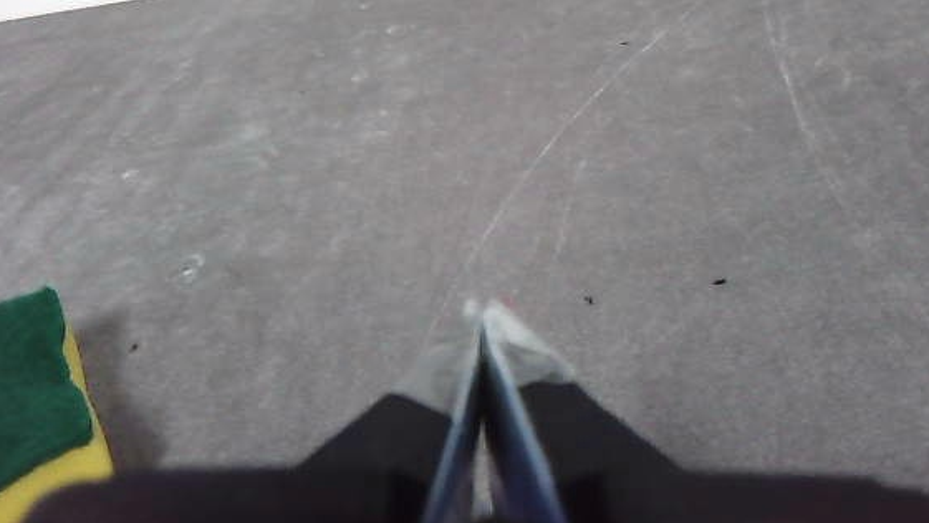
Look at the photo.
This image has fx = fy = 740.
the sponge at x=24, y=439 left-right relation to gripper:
left
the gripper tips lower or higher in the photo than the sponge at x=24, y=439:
higher
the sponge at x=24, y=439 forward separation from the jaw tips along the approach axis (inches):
3
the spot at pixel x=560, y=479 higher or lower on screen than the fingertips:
lower
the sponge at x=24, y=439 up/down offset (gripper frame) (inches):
down by 4
